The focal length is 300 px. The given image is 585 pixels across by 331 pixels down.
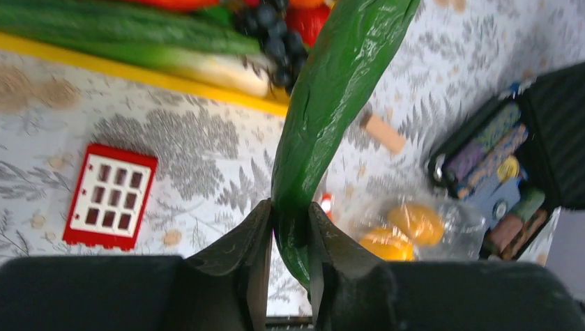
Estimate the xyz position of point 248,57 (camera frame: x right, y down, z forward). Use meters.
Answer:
(-0.043, -0.107, 0.297)

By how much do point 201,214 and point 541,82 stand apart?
56.5 cm

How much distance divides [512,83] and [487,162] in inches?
7.03

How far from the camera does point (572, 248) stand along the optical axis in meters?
0.667

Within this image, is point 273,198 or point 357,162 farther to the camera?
point 357,162

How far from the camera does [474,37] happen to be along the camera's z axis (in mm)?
496

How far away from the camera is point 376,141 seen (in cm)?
44.7

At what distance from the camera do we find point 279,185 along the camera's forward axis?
0.408ft

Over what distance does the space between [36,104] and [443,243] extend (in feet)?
1.820

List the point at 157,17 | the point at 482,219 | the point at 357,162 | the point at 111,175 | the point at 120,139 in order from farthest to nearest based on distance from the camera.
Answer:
the point at 482,219 → the point at 357,162 → the point at 120,139 → the point at 111,175 → the point at 157,17

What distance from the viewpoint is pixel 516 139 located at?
19.81 inches

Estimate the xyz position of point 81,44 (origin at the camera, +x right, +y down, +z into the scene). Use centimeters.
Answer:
(-16.7, -9.5, 23.6)

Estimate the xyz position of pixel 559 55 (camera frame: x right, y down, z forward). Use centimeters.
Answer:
(53.2, -21.9, 59.2)

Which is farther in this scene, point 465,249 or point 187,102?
point 465,249

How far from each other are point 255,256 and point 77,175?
31.1 cm

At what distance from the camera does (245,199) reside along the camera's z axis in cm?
38.0

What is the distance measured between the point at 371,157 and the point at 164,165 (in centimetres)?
28.6

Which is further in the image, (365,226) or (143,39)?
(365,226)

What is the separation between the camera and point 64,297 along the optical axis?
0.031m

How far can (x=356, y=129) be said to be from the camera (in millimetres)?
430

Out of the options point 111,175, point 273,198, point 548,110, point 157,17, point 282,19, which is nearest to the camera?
point 273,198

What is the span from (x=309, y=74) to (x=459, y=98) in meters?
0.486

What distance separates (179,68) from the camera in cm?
27.7
